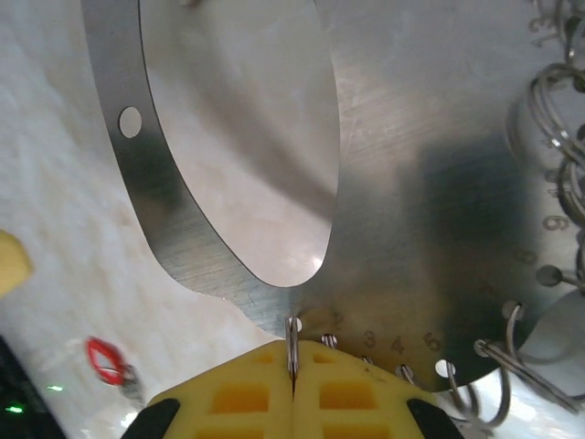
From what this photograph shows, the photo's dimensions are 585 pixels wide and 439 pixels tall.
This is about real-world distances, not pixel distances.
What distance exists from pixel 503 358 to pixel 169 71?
145 millimetres

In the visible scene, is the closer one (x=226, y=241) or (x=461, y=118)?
(x=461, y=118)

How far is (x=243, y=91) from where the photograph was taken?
0.394 feet

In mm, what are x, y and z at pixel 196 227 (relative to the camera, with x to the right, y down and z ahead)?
(-30, 1, 112)

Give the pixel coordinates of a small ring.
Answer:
[292, 334]

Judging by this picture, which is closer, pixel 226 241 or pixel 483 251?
pixel 483 251

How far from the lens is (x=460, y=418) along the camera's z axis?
97 millimetres

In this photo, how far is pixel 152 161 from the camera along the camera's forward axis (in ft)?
0.364

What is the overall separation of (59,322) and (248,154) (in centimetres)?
24.1

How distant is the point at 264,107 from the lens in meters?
0.116

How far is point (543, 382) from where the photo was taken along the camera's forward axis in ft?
0.272

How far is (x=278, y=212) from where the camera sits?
12.2 cm

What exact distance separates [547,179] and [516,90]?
0.066ft

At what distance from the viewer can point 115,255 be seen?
7.76 inches

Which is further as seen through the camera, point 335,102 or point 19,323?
point 19,323

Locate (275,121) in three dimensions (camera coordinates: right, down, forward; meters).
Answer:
(-0.005, -0.033, 0.115)

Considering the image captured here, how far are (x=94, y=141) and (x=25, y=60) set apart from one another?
0.277ft

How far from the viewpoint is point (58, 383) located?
307mm
